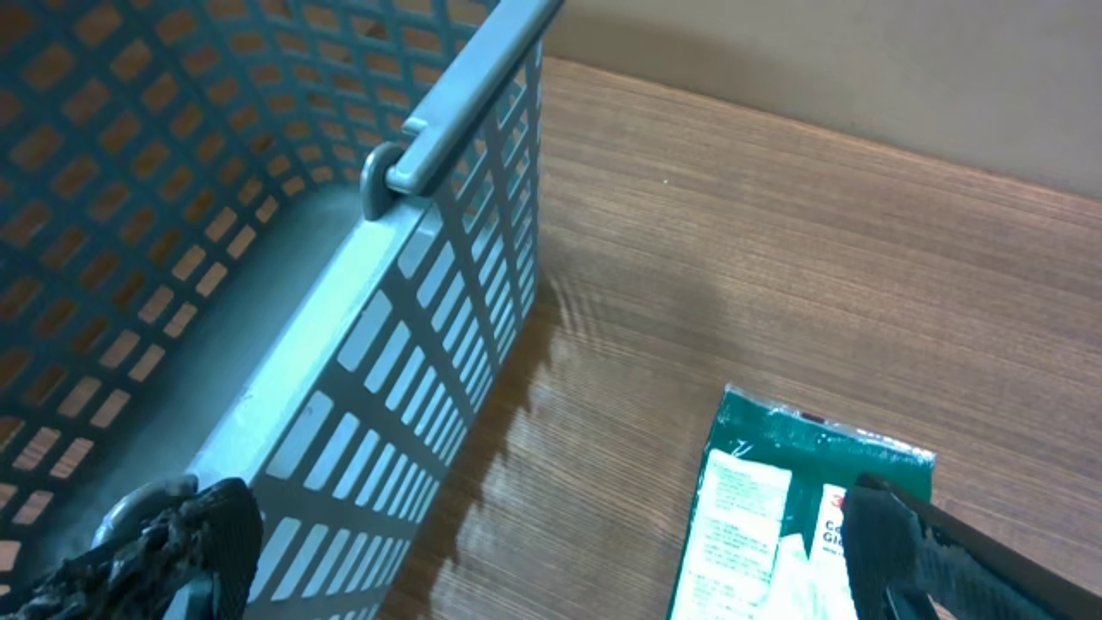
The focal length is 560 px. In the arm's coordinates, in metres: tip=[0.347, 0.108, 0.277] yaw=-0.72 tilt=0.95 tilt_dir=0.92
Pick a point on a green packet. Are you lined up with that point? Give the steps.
Green packet: at (777, 515)
Going straight down, the gripper lands at: (594, 583)
Error right in the image ≈ 0.114 m
Error up in the image ≈ 0.037 m
Image right, in the arm's axes = (cos(yaw), sin(yaw)) = (cos(-0.72), sin(-0.72)) = (0.752, -0.659)
Image up, in the arm's axes = (-sin(yaw), cos(yaw)) = (0.659, 0.752)
Move = error right × image right + error up × image up = 0.114 × (0.752, -0.659) + 0.037 × (0.659, 0.752) = (0.110, -0.047) m
Goal = tip + move = (0.347, 0.108) + (0.110, -0.047) = (0.457, 0.061) m
Distance to move = √(0.110² + (-0.047)²) = 0.120 m
Lined up (within 0.02 m)? 0.120 ≥ 0.02, so no
